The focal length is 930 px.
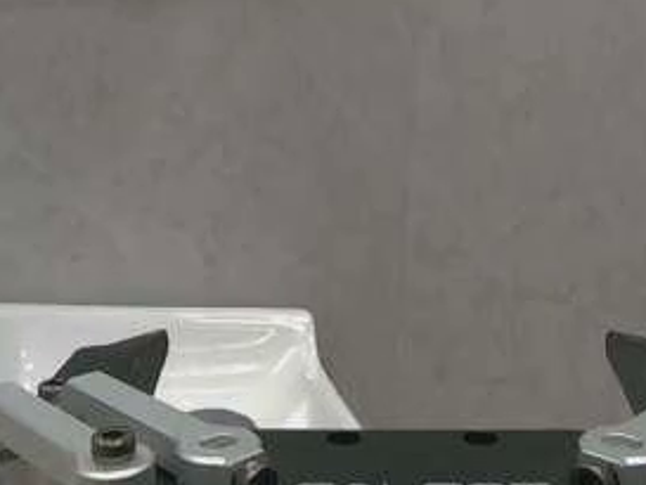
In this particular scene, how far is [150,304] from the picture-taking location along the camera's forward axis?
2.427 ft

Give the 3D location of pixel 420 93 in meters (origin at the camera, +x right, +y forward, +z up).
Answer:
(0.081, 0.761, 0.125)

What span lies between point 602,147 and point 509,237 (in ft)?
0.38

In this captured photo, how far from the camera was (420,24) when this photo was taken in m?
0.75

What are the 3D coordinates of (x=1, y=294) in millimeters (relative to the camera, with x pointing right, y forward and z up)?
(-243, 713, -38)

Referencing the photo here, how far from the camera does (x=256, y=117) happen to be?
734mm

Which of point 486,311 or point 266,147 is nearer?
point 266,147

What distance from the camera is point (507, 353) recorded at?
2.680ft

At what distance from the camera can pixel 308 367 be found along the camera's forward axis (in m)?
0.70

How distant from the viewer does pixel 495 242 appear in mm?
797

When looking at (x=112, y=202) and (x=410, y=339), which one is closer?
(x=112, y=202)

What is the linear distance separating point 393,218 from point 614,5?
0.27 meters

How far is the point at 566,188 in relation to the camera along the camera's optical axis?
2.637 ft

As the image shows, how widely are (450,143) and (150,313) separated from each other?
281 mm

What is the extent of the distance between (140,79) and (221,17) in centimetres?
7.9

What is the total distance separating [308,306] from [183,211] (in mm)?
130

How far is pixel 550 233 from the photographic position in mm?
807

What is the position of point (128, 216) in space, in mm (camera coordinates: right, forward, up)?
(-150, 725, 21)

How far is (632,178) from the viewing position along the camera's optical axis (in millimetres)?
816

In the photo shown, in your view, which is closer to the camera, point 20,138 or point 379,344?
point 20,138

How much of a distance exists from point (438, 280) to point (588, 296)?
0.464 ft
